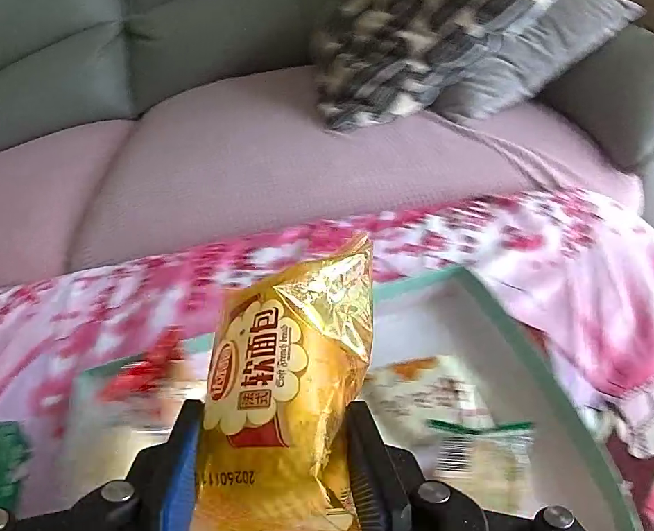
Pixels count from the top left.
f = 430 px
* **pixel of the yellow bread bag:** (290, 393)
* **pixel of the tray:** (504, 324)
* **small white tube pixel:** small white tube not visible
